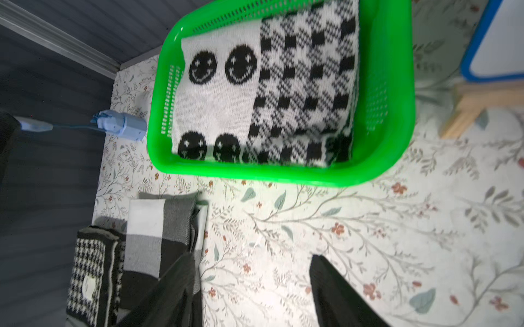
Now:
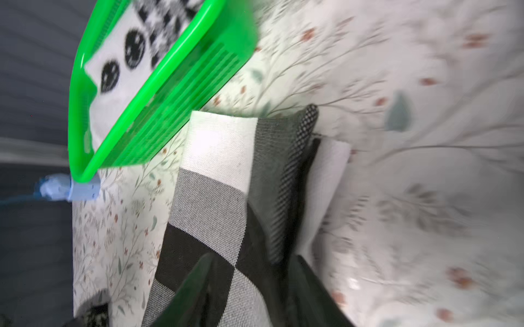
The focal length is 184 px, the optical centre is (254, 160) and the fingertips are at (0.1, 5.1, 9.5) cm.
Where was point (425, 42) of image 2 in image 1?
[473, 278]
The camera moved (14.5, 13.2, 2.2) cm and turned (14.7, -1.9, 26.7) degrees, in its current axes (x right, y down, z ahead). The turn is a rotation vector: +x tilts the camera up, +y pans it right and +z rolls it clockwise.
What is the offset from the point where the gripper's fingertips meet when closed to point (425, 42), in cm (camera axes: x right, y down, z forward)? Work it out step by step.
Match in image 1: (473, 278)
Lens distortion: small, but non-square pixels can throw off triangulation
Depth by eye ≈ 14.9 cm
Right of the camera ≈ 13.9 cm
Down from the camera ≈ -9.0 cm
Offset = (right, down, depth) − fingertips = (13.9, -9.0, 14.9) − (0.1, 5.1, 9.5) = (13.8, -14.1, 5.4) cm
Is that point where the fingertips would close? no
